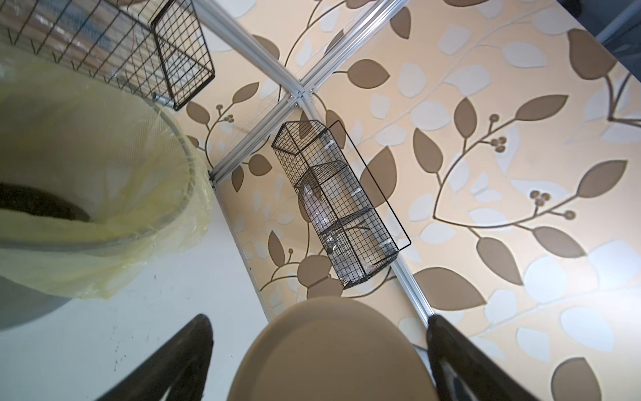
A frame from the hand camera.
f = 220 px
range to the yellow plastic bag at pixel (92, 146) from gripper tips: 17.3 inches
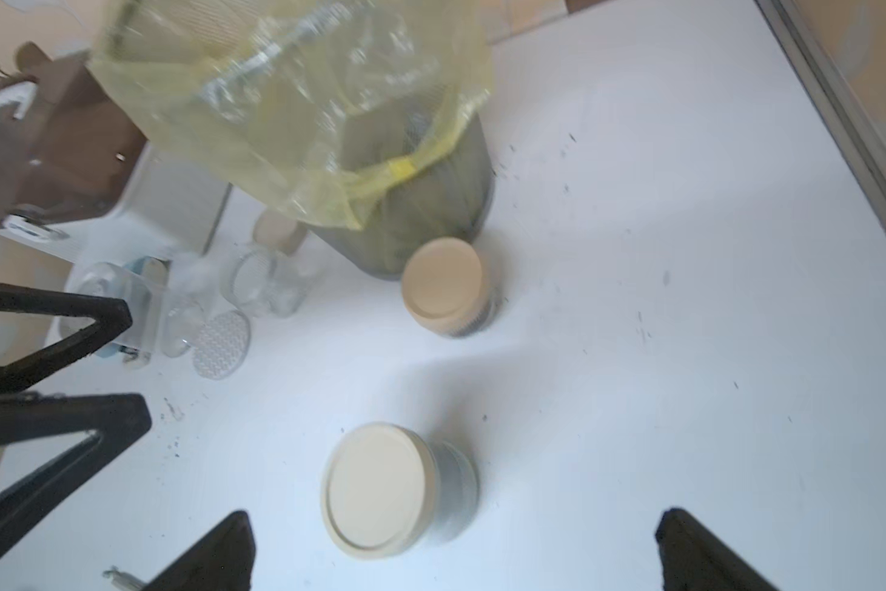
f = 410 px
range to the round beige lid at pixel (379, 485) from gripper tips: 7.8 inches
